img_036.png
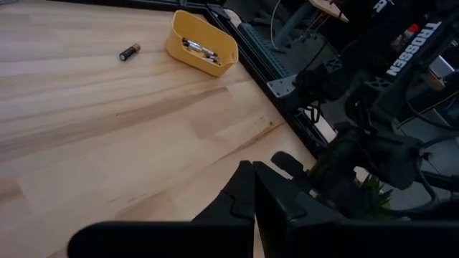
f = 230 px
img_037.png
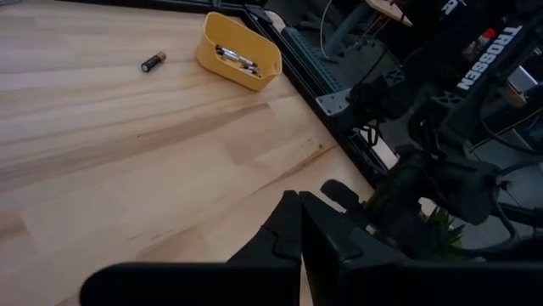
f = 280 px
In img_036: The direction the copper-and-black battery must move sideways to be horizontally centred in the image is right.
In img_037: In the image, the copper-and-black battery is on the left.
